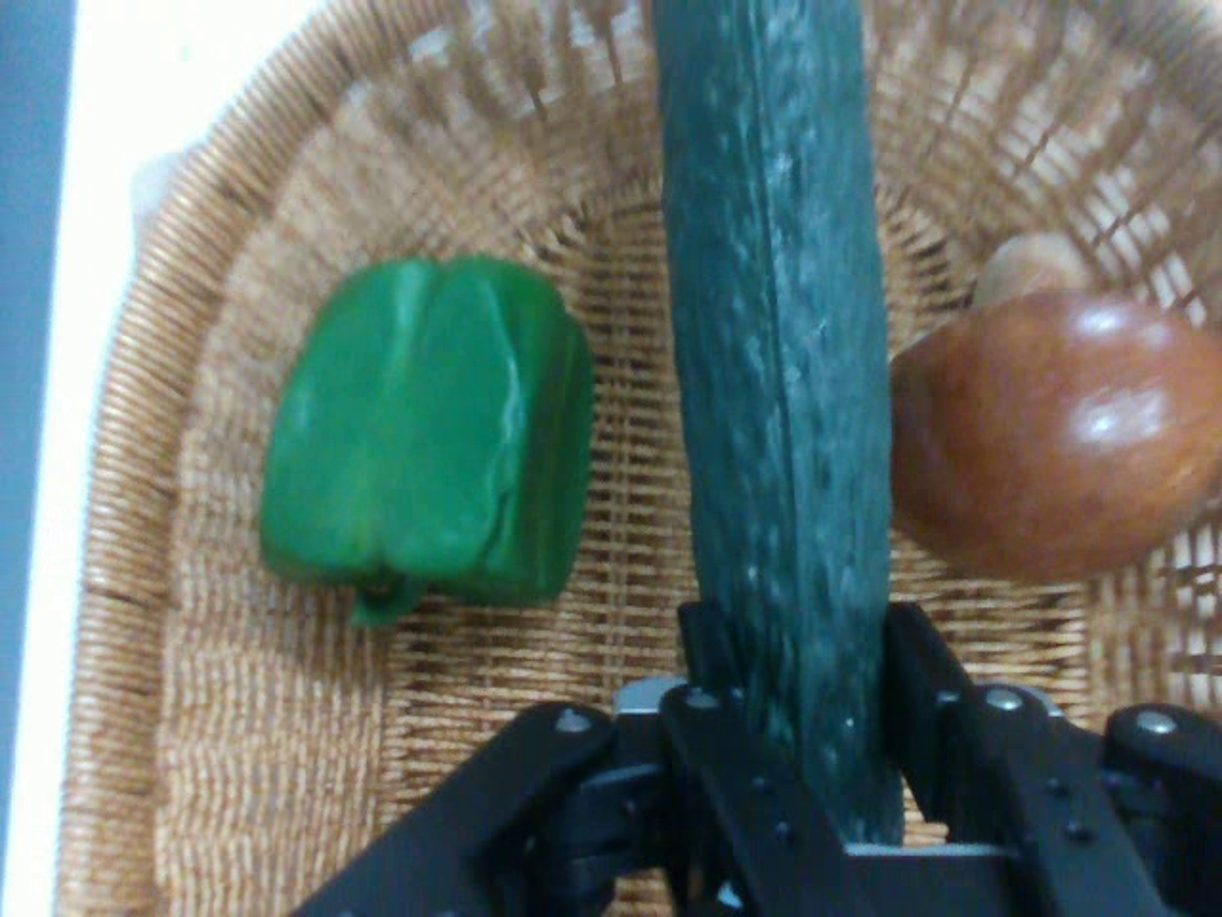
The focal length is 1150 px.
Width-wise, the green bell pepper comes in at 0.076 metres.
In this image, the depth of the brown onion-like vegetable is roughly 0.226 metres.
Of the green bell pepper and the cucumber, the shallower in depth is the cucumber.
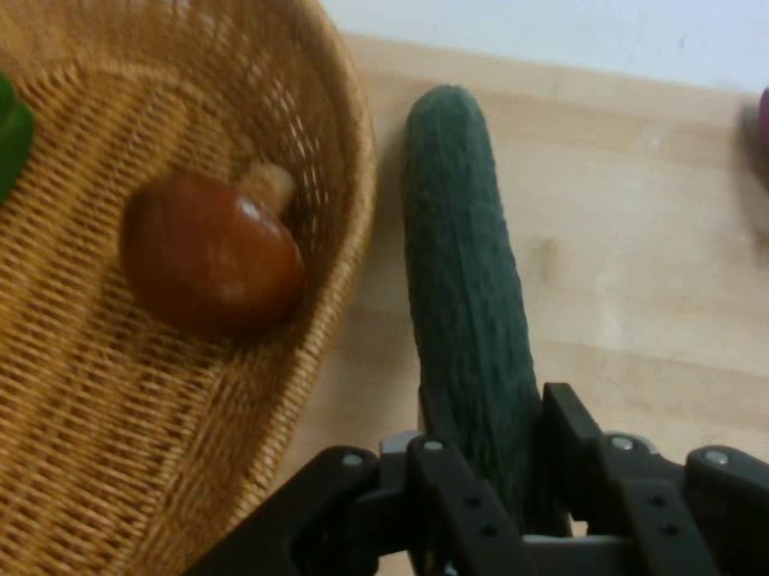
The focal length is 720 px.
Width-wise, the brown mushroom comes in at 0.066 metres.
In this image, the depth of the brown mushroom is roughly 0.259 metres.
